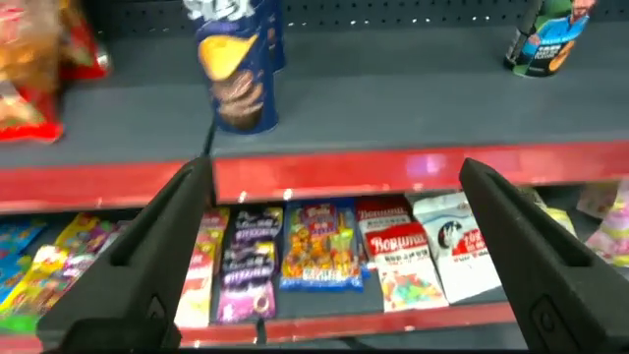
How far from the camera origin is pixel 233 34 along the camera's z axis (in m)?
0.250

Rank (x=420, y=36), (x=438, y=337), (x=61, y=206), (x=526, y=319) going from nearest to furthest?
(x=526, y=319), (x=61, y=206), (x=420, y=36), (x=438, y=337)

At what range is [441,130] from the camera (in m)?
0.328

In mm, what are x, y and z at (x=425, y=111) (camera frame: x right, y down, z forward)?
(122, -78, 354)

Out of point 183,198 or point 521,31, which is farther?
point 521,31

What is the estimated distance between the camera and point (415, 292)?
0.622m

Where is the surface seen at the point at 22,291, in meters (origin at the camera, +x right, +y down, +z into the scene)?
(-0.545, 0.203, 0.601)

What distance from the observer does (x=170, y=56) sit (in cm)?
44.8

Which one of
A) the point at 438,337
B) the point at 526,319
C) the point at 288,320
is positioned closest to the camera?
the point at 526,319

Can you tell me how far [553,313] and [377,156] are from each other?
0.237m

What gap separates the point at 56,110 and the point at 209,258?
0.378 m

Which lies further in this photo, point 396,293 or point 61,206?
point 396,293

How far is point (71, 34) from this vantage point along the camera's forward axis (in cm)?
38.7

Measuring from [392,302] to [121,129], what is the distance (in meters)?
0.530

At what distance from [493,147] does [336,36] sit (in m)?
0.300

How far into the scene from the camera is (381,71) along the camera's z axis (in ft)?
1.375

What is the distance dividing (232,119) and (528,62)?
1.193ft

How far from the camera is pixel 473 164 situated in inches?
4.81

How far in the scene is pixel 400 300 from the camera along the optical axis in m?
0.615

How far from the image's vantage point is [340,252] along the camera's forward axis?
659mm

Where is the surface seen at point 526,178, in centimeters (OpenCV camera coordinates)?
(21.3, -0.4, 32.1)

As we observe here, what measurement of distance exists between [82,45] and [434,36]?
1.592 ft

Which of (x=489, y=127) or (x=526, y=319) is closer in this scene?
(x=526, y=319)
